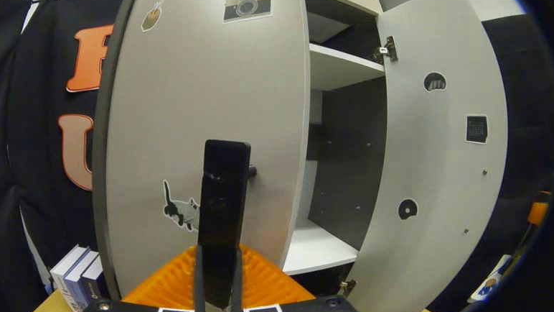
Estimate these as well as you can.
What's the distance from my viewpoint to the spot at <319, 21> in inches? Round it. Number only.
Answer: 20
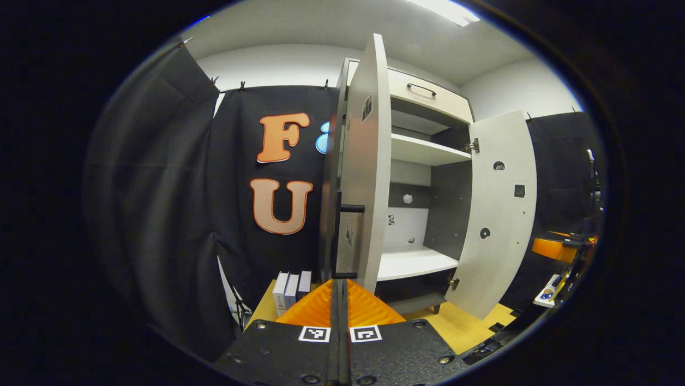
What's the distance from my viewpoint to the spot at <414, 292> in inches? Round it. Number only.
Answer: 24
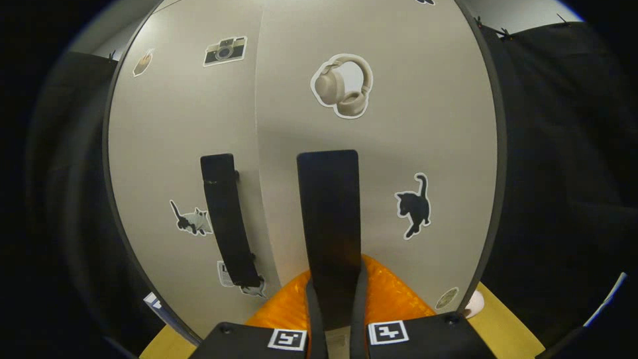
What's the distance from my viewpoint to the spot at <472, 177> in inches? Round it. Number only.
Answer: 6
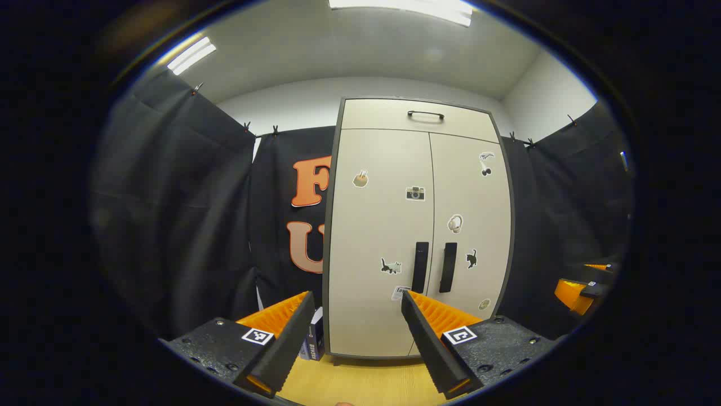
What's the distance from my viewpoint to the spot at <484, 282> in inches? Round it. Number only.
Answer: 15
